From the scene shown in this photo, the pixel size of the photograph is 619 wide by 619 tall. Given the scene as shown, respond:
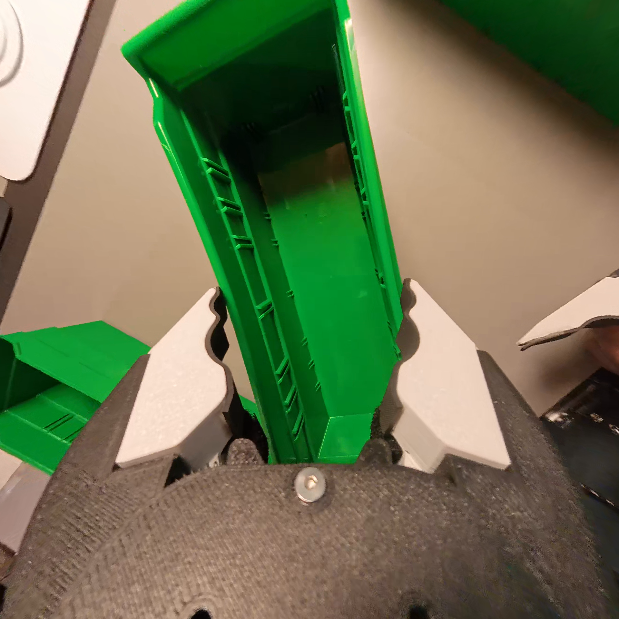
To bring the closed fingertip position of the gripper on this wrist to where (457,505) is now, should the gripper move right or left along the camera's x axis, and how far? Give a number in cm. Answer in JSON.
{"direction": "right", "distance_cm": 2.7}

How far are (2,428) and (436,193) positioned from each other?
45.8cm

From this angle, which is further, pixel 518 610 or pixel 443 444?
pixel 443 444

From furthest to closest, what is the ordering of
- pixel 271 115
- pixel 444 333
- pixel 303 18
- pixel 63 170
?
pixel 63 170 → pixel 271 115 → pixel 303 18 → pixel 444 333

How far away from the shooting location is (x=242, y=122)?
6.94 inches

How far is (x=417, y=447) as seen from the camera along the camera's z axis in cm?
6.5

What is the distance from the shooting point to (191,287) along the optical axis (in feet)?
0.945

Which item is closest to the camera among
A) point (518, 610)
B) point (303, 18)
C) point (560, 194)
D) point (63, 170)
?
point (518, 610)

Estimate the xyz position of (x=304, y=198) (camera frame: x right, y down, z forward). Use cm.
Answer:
(-0.4, -8.4, 19.7)

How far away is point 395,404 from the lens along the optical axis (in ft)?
0.231

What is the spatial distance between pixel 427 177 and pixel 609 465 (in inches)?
15.32

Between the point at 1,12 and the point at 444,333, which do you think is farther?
the point at 1,12

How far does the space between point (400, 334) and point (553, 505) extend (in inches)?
2.48

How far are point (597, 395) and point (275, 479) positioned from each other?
476mm

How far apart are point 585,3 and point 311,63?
16.7 cm

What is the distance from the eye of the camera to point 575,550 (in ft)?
0.148

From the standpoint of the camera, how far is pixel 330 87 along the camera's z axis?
161 millimetres

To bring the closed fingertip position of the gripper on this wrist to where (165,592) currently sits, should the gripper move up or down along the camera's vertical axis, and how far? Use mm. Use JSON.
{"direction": "down", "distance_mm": 58}

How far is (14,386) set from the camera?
0.252 metres

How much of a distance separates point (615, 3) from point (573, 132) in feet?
0.282

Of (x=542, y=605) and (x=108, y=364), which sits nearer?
(x=542, y=605)

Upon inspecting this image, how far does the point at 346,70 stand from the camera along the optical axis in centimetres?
11.4

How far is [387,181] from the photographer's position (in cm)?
24.0

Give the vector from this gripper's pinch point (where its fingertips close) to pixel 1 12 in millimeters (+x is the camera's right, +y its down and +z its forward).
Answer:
(-285, -259, 88)

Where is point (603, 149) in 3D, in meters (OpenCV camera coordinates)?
(0.241, -0.132, 0.213)

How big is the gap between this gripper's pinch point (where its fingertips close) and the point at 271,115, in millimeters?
120

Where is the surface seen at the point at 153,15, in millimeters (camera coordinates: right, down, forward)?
(-140, -264, 233)
